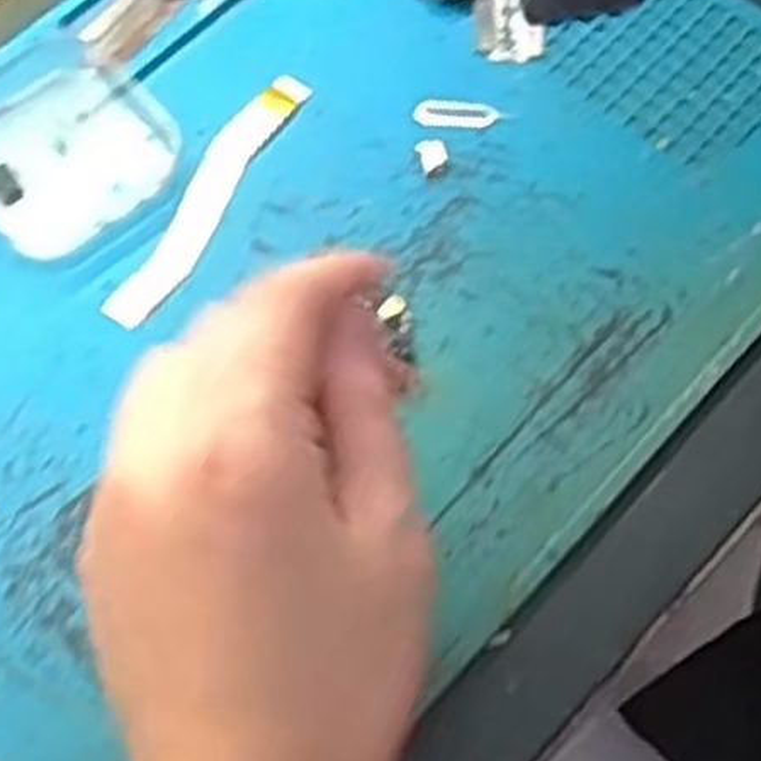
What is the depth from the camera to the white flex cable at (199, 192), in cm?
40.3
